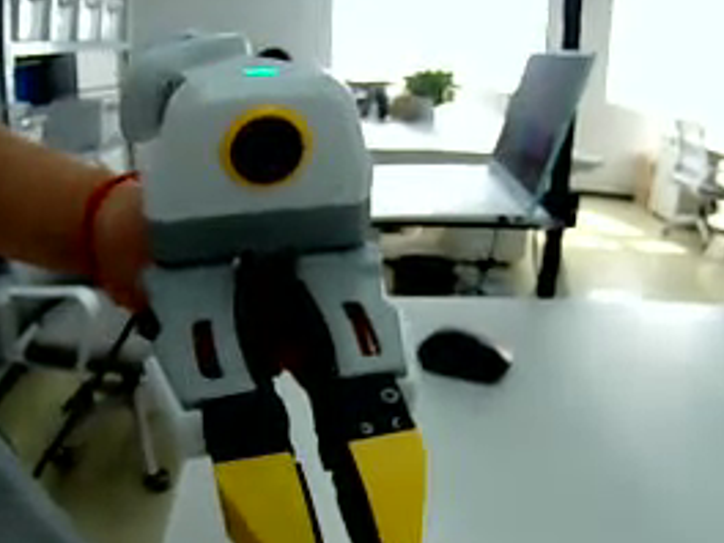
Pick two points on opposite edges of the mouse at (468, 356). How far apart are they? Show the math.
Real span ≈ 9.4 cm
Endpoints: (421, 345), (509, 366)
Span in pixels = √((509 - 421)² + (366 - 345)²) = 90 px
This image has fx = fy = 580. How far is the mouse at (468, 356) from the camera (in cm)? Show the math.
Distance from the camera = focal length × real span / span in pixels = 580 × 9.4 / 90 = 60.6 cm
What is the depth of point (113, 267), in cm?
24.8
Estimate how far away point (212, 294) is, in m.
0.184
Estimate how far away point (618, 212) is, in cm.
431.7
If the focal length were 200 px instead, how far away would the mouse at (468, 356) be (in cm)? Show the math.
Distance from the camera = focal length × real span / span in pixels = 200 × 9.4 / 90 = 20.9 cm
